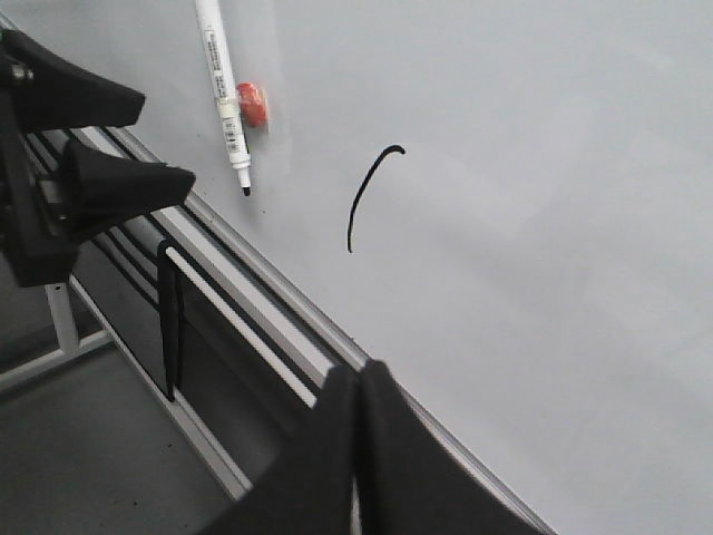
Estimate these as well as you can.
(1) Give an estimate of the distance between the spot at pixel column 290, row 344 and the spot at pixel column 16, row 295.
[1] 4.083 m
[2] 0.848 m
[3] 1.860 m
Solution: [2]
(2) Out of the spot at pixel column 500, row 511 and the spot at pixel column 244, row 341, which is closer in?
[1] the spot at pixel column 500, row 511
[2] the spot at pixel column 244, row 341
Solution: [1]
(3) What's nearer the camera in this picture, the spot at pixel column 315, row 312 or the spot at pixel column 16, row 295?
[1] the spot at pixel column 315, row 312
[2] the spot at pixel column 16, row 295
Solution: [1]
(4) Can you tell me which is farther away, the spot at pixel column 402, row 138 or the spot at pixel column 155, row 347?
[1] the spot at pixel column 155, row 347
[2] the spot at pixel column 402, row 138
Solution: [1]
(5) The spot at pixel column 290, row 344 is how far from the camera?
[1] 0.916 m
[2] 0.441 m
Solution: [2]
